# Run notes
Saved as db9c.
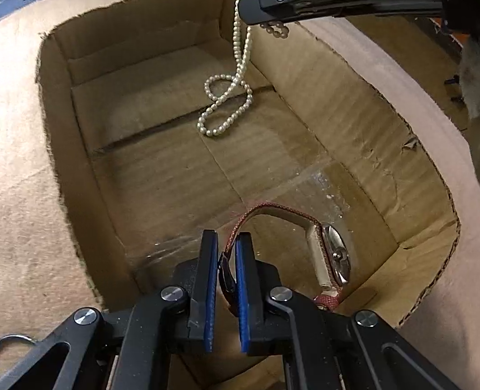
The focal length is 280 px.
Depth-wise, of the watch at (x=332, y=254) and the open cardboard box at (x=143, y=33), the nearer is the watch.
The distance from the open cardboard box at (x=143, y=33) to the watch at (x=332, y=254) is 21.9 centimetres.
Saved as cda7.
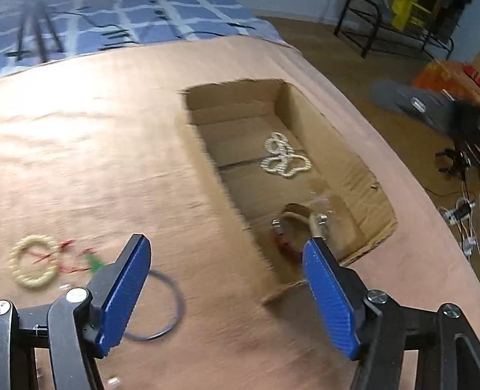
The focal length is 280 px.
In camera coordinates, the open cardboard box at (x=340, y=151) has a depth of 33.6 centimetres.
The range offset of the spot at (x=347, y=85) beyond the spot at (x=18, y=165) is 100.7 centimetres.
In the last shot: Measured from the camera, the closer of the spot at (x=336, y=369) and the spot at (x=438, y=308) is the spot at (x=336, y=369).
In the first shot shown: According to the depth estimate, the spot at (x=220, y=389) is 11.7 centimetres from the camera.
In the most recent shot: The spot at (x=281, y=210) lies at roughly 31.2 centimetres from the camera.
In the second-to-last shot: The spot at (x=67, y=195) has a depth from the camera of 10.4 centimetres.
